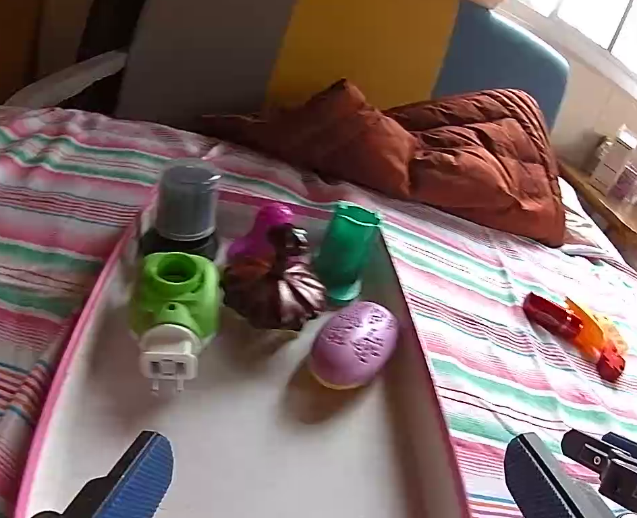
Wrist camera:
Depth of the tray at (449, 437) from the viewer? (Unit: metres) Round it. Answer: 0.19m
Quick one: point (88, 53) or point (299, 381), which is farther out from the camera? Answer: point (88, 53)
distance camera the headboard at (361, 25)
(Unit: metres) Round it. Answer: 0.88m
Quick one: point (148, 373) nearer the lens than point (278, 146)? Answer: yes
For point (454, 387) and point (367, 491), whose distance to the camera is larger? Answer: point (454, 387)
